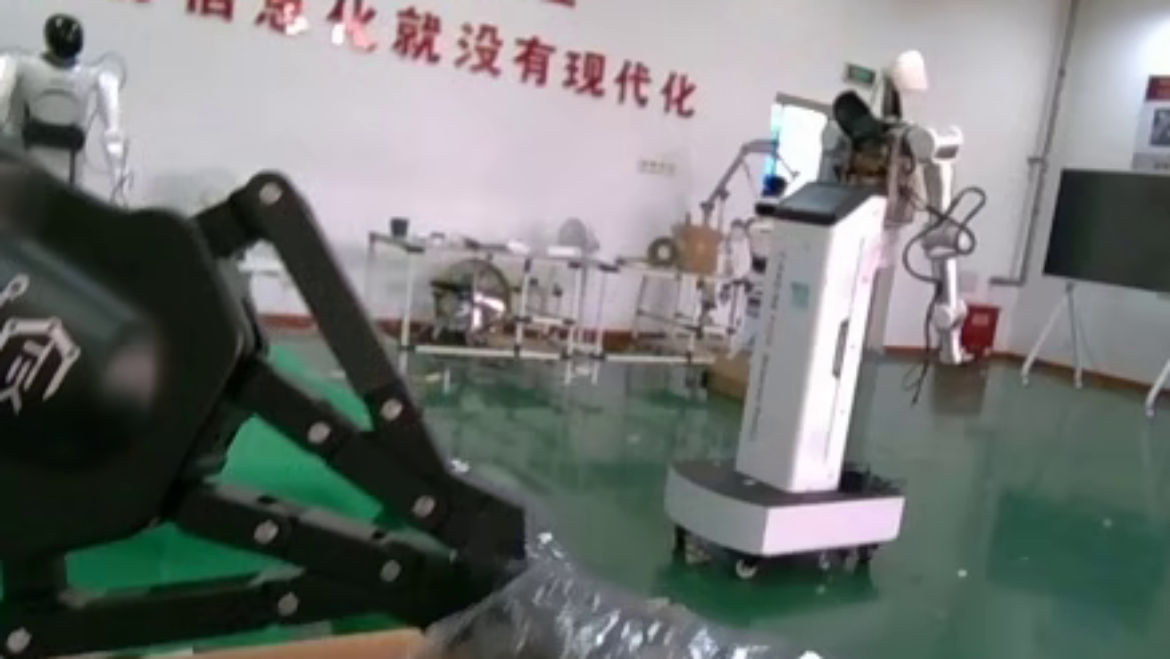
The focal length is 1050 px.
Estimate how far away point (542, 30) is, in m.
5.906
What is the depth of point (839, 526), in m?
3.198
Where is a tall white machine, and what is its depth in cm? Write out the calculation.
Pixel: (799, 496)
Opposite edges: (764, 561), (919, 127)
Size in the image = sqrt((919 - 764)**2 + (561 - 127)**2) = 461 px
Physical size ~ 136.2 cm
Depth = focal length * physical size / size in the image = 1050 * 136.2 / 461 = 310.2 cm
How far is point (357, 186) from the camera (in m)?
5.533
